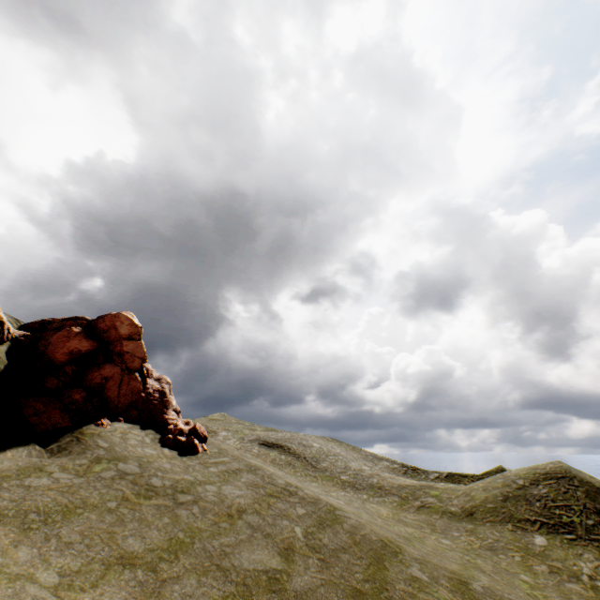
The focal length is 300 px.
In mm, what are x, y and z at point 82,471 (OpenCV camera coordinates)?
(-10365, 8136, 14266)

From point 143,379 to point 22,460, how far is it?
10521 mm

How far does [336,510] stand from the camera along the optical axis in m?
17.2

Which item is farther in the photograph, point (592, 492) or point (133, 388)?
point (592, 492)

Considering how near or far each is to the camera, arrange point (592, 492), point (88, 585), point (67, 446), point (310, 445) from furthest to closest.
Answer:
point (310, 445) → point (592, 492) → point (67, 446) → point (88, 585)

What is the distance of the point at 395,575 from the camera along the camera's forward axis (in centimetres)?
1325

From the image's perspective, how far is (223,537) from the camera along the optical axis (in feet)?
42.3

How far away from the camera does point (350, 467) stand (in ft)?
127

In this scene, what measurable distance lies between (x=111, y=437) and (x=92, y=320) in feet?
33.1

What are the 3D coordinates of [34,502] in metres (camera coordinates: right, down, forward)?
(-9.79, 7.48, 11.05)

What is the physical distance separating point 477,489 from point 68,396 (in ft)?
119

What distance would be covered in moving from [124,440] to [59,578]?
36.0 feet

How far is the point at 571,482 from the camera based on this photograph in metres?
26.4

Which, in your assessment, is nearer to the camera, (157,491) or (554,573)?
(157,491)

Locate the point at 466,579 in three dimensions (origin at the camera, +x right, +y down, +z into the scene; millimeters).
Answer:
(8095, 13613, 14594)

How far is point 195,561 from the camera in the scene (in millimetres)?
11219

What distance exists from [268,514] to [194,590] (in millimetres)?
5941

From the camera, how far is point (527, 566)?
758 inches

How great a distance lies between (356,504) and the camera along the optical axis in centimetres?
2620

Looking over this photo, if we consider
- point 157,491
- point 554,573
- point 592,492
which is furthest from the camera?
point 592,492

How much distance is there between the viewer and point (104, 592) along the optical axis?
28.5ft

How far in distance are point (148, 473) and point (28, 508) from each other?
5.56 metres

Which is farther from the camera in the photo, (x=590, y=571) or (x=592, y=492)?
(x=592, y=492)
